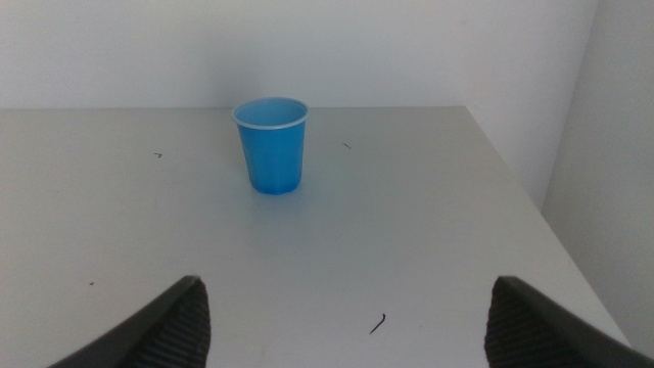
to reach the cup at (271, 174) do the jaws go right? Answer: nope
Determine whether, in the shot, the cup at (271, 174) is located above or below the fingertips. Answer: above
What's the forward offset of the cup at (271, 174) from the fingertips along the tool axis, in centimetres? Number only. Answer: 31.3
